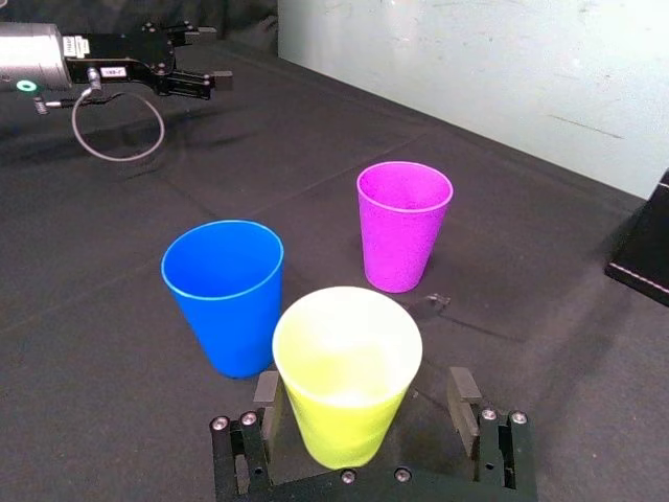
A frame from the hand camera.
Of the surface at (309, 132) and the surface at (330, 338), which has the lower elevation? The surface at (309, 132).
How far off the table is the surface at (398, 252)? Approx. 2 inches.
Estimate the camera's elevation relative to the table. Approx. 9 inches.
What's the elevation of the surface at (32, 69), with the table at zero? Approx. 4 inches.
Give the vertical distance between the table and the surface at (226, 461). Approx. 4 inches.
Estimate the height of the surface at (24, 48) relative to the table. Approx. 5 inches.
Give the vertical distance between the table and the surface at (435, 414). Approx. 0 inches.
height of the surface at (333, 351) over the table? Approx. 2 inches.
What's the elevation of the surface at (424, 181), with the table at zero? Approx. 3 inches.
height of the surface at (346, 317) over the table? Approx. 3 inches.
